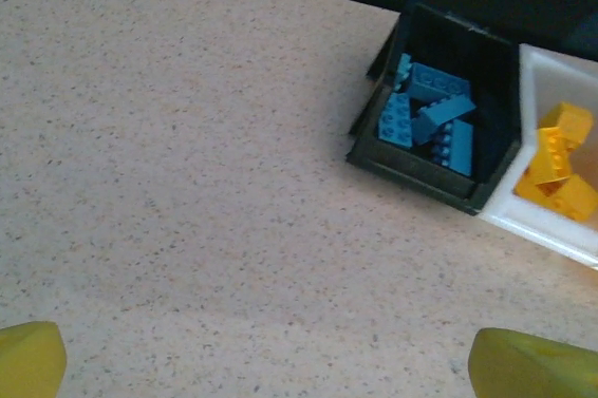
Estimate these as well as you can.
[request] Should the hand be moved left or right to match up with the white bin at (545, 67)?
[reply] Right.
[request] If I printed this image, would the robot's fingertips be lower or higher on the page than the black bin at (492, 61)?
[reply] Lower.
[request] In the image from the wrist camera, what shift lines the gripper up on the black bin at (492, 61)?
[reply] Right by 22.3 centimetres, up by 1.0 centimetres.
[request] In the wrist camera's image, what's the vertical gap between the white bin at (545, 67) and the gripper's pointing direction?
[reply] Up by 0.7 centimetres.
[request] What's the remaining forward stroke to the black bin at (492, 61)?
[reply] Approximately 35.8 centimetres.
